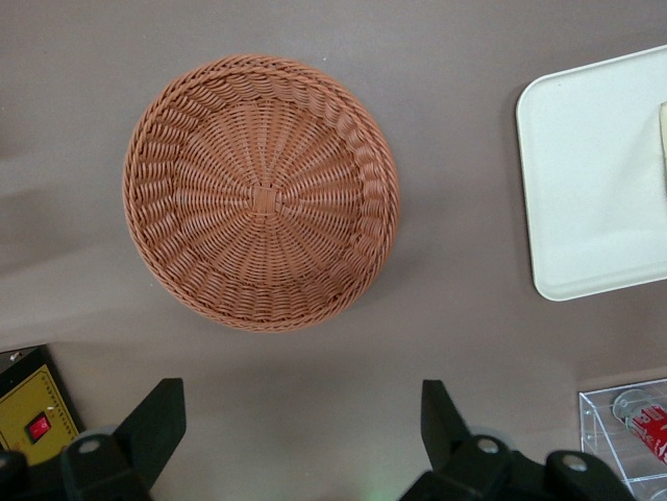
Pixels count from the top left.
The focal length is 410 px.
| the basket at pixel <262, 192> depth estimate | 45.7 centimeters |
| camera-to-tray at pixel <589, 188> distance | 46.8 centimeters |
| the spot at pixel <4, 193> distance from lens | 48.1 centimeters |
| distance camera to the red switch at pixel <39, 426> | 50.3 centimeters |
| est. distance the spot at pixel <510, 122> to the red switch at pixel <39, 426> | 67.3 centimeters |
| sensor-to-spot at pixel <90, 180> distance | 47.4 centimeters |
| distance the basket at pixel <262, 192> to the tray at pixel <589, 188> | 37.9 centimeters |
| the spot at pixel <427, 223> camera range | 48.4 centimeters |
